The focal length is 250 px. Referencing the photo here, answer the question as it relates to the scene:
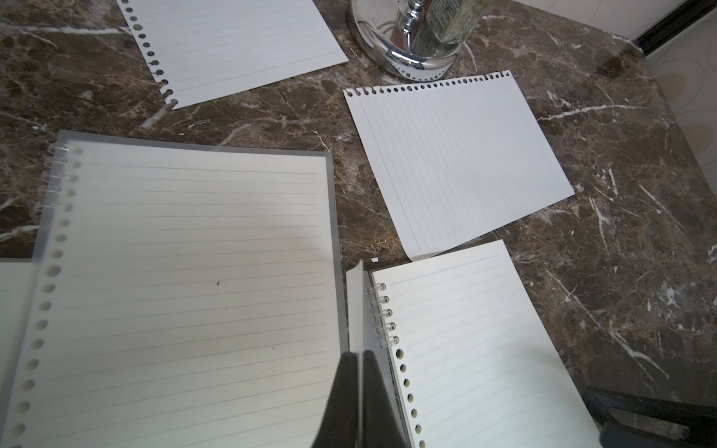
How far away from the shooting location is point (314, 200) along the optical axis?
0.212 metres

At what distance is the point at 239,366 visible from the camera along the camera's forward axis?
0.540 ft

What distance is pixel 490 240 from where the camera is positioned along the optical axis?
25.6 cm

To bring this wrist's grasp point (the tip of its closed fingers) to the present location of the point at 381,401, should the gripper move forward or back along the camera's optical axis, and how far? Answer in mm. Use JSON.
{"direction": "back", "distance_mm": 26}

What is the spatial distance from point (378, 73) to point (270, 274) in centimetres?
23.0

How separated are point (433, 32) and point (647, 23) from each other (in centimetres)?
55.6

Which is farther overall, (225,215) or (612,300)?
(612,300)

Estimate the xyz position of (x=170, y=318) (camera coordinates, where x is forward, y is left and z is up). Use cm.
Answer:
(16.2, 11.9, -5.7)

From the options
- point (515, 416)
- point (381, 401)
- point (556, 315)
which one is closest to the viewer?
point (381, 401)

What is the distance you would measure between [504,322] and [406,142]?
7.35 inches

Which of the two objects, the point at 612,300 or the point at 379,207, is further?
the point at 612,300

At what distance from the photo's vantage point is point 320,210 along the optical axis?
0.692ft

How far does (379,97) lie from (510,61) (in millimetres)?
230

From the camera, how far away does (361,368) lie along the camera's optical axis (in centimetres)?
8.3

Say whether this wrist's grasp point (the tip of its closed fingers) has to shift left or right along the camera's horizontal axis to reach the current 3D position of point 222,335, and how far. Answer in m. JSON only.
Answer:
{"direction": "left", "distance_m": 0.088}

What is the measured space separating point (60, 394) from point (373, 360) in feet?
0.599

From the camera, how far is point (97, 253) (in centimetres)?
16.1

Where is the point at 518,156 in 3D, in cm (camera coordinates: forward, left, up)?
(30.3, -19.7, 7.5)

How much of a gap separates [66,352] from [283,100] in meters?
0.223

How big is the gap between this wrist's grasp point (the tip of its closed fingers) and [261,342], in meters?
0.103

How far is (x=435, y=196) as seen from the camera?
0.253 metres

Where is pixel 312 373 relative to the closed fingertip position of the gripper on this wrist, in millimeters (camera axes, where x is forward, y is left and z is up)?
(80, 30, -47)

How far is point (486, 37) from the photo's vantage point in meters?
0.356

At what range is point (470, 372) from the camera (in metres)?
0.208

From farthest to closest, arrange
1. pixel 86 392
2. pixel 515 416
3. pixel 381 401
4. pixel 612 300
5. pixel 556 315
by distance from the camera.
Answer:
pixel 612 300
pixel 556 315
pixel 515 416
pixel 86 392
pixel 381 401

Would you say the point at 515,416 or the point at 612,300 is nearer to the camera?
the point at 515,416

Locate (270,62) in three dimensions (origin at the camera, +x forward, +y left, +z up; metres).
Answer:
(0.244, 0.082, 0.146)
